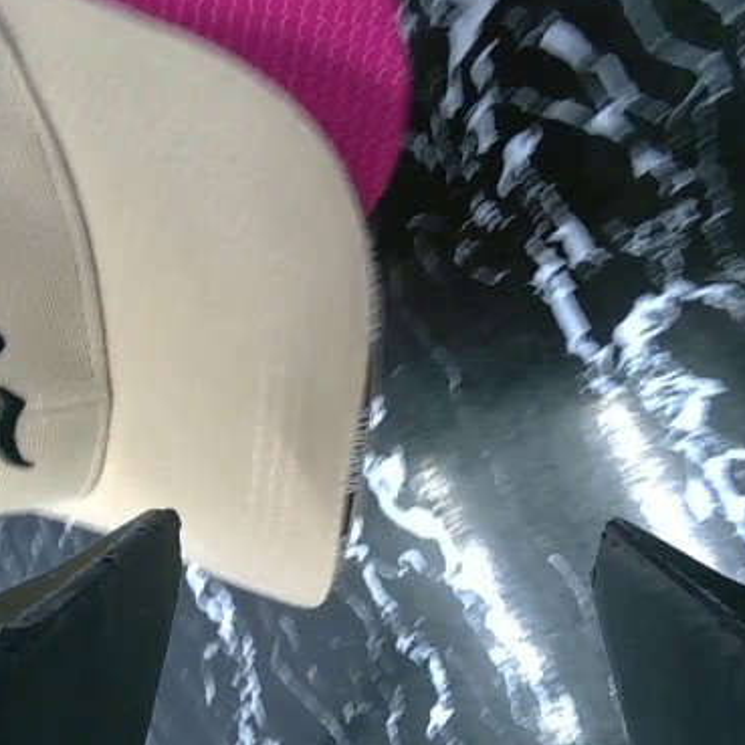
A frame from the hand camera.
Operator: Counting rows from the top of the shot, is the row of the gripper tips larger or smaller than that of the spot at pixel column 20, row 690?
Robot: smaller
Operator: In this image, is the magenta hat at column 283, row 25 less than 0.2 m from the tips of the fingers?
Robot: yep
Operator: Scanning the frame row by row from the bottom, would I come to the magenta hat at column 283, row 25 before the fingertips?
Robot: nope
